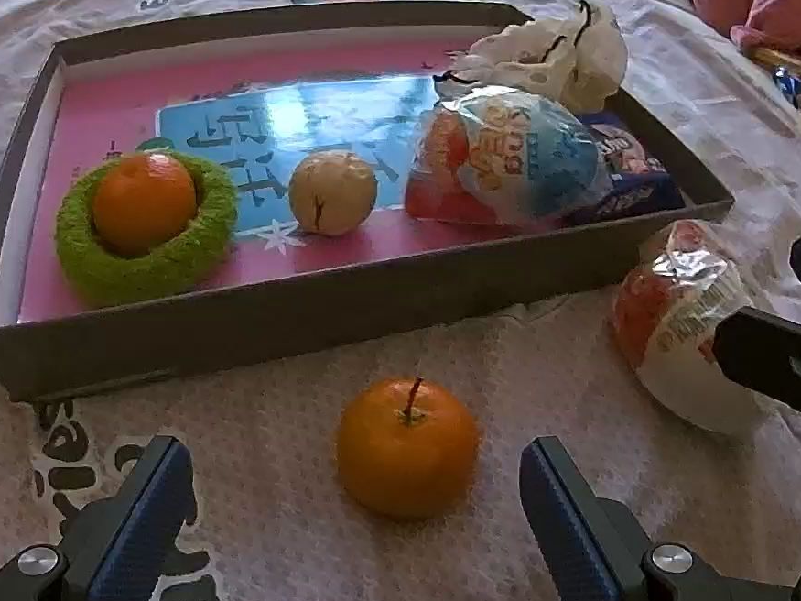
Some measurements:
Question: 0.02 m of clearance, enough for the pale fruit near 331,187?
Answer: No.

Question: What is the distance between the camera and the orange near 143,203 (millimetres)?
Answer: 185 mm.

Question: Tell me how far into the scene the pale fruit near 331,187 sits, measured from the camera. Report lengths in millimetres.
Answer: 199 mm.

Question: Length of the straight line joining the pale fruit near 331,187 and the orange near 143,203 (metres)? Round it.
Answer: 0.07 m.

